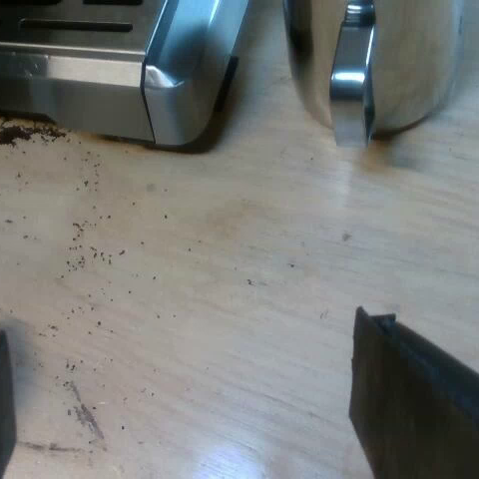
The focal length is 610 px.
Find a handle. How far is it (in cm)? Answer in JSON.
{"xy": [350, 85], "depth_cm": 22.3}
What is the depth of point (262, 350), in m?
0.274
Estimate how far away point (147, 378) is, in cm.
28.6
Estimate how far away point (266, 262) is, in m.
0.290
